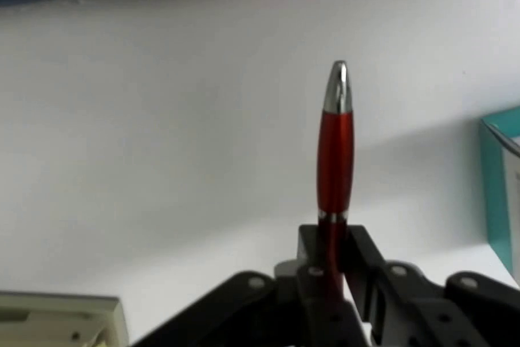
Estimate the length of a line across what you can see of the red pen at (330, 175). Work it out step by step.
Actual size ≈ 1.2 cm
Opposite edges: (317, 175), (352, 176)
Apparent size = sqrt((352 - 317)^2 + (176 - 175)^2) = 35 px
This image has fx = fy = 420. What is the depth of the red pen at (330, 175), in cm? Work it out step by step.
Distance from the camera = focal length * actual size / apparent size = 420 * 1.2 / 35 = 14.4 cm
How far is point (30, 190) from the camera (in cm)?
23.2
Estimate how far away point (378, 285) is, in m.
0.125
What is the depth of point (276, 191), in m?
0.220
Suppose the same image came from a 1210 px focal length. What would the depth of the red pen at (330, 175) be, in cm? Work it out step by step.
Distance from the camera = focal length * actual size / apparent size = 1210 * 1.2 / 35 = 41.5 cm
